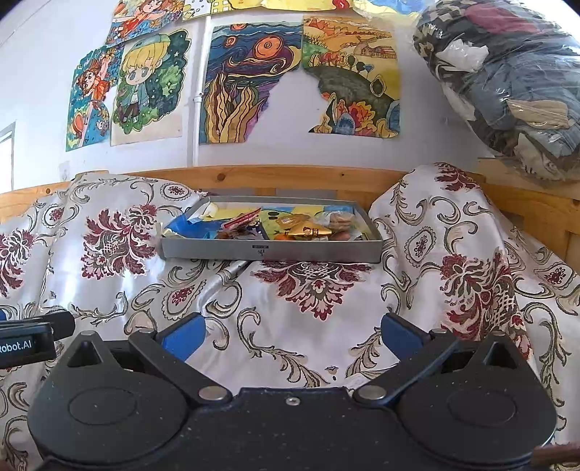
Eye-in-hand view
At what distance from the camera does the wooden headboard at (290,177) appear (centimeters)? 60.8 cm
Which is the more distant of pixel (436,126) and the shallow grey tray at (271,249)? pixel (436,126)
Tell me how far into the scene pixel (419,105) sits, measured from the camera. (in centimeters) 60.0 cm
how much farther is pixel (128,179) compared to pixel (470,220)
(in centimeters) 16.3 cm
